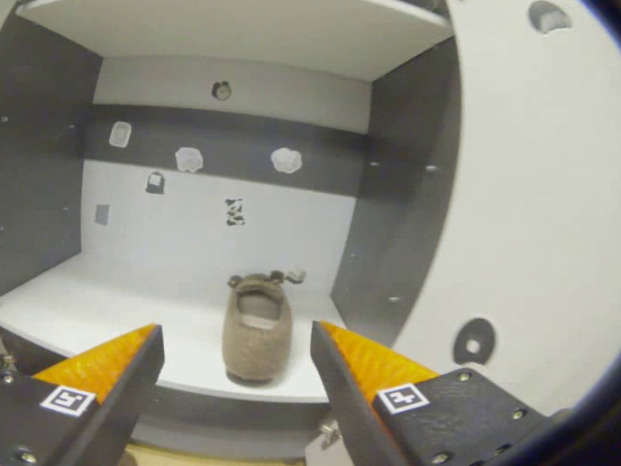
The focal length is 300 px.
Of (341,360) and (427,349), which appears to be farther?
(427,349)

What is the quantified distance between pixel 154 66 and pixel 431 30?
1.448 feet

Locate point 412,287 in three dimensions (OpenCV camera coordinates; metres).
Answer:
(0.103, 0.061, 0.269)

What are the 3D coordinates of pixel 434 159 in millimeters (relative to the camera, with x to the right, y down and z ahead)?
(127, -77, 258)

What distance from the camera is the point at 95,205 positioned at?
0.41 m

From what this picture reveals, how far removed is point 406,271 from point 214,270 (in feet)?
1.12

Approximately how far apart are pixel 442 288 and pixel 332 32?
34.4 centimetres

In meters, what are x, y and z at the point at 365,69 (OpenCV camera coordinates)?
(0.107, -0.289, 0.391)

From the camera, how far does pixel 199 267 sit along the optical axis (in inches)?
19.30

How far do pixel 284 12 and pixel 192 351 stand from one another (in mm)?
465

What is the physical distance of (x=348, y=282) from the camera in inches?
18.40

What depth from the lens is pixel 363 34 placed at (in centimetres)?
27.4

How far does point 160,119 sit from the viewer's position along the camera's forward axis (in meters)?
0.40

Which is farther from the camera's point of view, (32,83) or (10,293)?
(10,293)

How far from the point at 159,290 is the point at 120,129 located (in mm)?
325

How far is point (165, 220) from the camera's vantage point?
1.489ft

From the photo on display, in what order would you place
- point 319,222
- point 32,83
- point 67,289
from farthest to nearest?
point 319,222 → point 67,289 → point 32,83

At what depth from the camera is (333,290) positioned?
53.2 cm

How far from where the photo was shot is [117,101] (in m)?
0.36

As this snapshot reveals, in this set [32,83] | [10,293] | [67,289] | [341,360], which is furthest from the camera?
[67,289]

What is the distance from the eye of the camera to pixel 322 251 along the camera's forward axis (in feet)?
1.69

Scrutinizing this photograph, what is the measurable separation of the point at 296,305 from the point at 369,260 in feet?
0.55

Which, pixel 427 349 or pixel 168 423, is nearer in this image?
pixel 427 349
